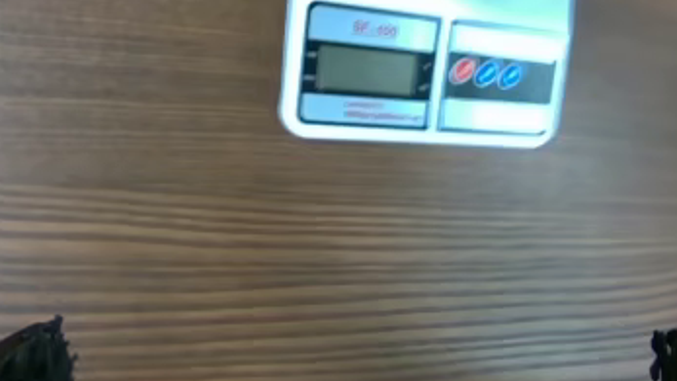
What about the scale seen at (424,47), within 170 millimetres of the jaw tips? no
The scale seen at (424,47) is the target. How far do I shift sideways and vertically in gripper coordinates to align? 22 millimetres right, then 23 millimetres down
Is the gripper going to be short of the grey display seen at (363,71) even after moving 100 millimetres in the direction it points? yes
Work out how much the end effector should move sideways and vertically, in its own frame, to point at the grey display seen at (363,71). 7 millimetres left, then 30 millimetres down
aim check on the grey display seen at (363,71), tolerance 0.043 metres yes
